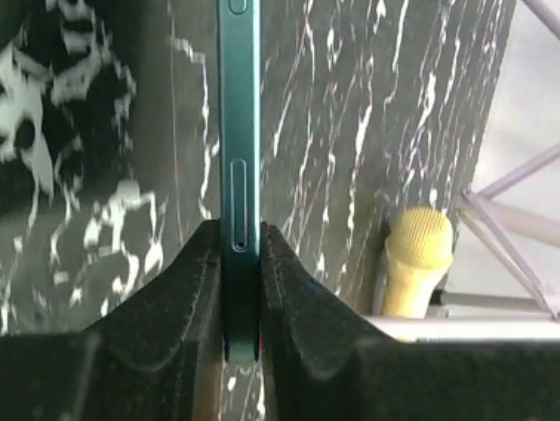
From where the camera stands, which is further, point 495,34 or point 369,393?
point 495,34

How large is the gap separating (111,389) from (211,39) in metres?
0.158

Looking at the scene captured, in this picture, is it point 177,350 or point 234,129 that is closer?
point 177,350

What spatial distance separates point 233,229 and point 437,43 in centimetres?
34.1

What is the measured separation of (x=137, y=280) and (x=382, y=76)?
203 mm

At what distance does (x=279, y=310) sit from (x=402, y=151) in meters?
0.343

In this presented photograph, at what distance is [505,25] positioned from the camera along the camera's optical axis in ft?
1.978

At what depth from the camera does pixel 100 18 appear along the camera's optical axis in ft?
0.470

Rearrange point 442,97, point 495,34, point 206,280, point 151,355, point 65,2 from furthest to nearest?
point 495,34 > point 442,97 > point 65,2 > point 206,280 > point 151,355

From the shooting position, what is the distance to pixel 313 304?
92 millimetres

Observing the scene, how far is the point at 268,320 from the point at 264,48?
140mm

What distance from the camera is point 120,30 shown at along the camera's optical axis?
151mm

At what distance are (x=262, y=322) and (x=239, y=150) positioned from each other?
0.033 m

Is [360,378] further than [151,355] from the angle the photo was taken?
No

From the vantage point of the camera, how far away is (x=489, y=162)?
0.718m

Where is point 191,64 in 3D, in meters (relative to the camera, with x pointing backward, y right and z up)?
(-0.181, -0.028, 0.047)

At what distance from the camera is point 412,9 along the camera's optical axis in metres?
0.342

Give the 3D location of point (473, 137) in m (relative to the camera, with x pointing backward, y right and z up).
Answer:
(-0.631, 0.208, 0.080)

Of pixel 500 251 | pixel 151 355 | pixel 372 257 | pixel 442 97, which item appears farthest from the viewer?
pixel 500 251

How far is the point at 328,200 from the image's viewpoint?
324 millimetres

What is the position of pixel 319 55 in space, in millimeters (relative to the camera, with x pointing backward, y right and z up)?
(-256, 17, 69)

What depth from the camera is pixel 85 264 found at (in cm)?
17.0

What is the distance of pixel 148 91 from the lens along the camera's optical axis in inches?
6.63
